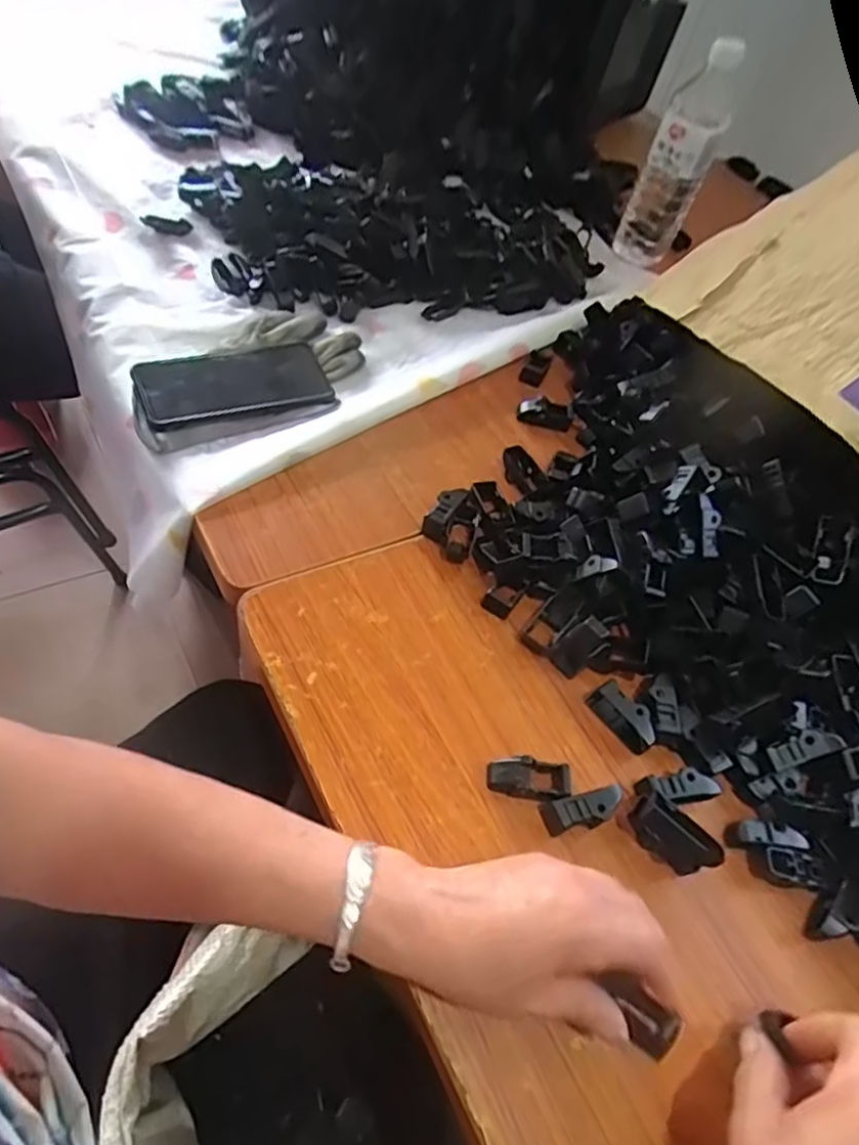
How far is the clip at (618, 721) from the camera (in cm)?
44.6
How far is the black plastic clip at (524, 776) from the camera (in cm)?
41.0
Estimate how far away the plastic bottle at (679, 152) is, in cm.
72.1
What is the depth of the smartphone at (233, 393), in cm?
56.4
